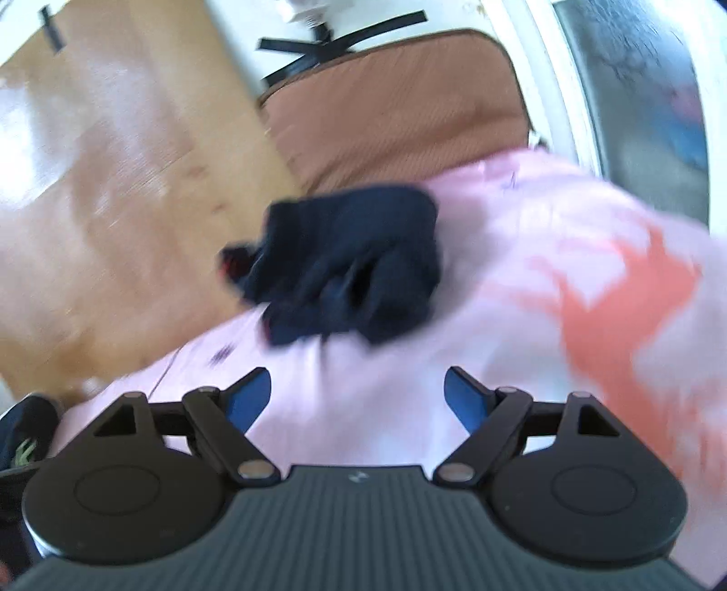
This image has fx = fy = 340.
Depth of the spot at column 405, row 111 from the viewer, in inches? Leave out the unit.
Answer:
11.7
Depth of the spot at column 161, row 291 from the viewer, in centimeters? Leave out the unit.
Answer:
32.7
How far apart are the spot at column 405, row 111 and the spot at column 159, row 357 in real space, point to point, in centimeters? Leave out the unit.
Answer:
39.2
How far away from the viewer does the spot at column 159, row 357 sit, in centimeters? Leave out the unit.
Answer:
35.2
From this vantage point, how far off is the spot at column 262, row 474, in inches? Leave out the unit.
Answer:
2.3
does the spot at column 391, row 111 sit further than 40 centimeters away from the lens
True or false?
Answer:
False
